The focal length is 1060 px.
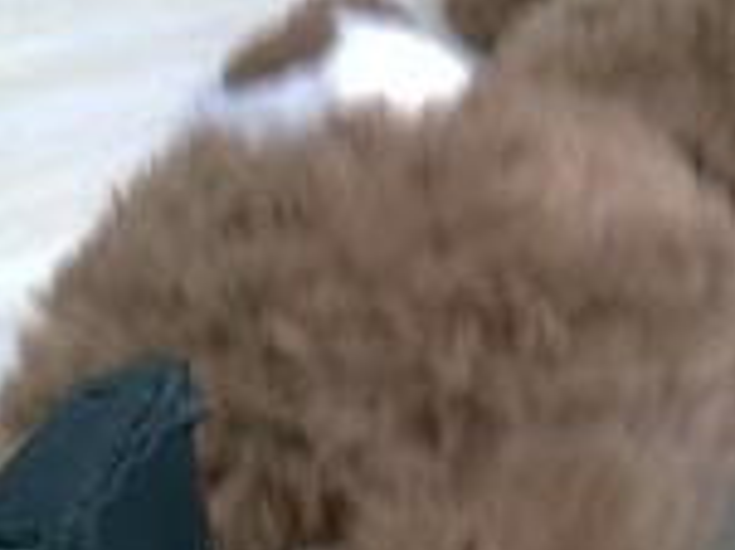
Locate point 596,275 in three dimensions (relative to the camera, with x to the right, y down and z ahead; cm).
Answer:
(3.2, 0.0, 14.6)

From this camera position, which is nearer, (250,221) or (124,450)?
(124,450)

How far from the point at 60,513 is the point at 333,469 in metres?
0.073

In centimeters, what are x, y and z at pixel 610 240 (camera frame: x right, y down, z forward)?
(3.4, -0.5, 14.7)

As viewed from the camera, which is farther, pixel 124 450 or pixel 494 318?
pixel 494 318

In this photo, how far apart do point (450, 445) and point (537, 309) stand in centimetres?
2.2

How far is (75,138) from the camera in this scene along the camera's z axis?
30.5 centimetres

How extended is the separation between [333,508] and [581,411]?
3.7cm

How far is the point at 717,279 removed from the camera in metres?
0.150

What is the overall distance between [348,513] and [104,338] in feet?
0.143

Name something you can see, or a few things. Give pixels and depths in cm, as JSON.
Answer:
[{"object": "plush", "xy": [469, 382], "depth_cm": 14.4}]

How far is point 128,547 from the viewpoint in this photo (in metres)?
0.081

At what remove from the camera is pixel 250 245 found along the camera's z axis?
0.152 metres

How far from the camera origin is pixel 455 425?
144 mm

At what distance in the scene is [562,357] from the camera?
14.5 centimetres

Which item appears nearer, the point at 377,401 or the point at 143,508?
the point at 143,508

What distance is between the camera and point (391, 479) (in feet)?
0.470

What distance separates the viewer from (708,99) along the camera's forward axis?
0.614 ft
